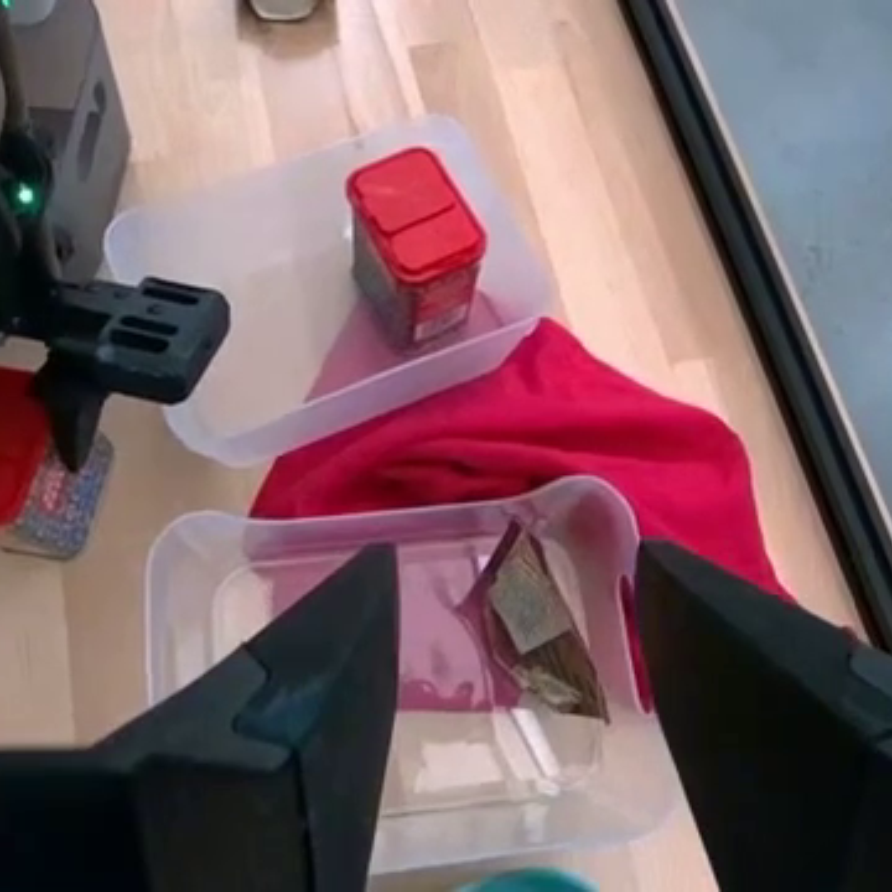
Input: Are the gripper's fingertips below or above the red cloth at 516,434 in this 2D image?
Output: below
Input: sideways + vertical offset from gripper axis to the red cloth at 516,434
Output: right 26 millimetres / down 71 millimetres
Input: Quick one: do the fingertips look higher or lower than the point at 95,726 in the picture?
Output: higher
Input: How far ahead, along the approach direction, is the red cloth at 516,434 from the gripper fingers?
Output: about 254 millimetres
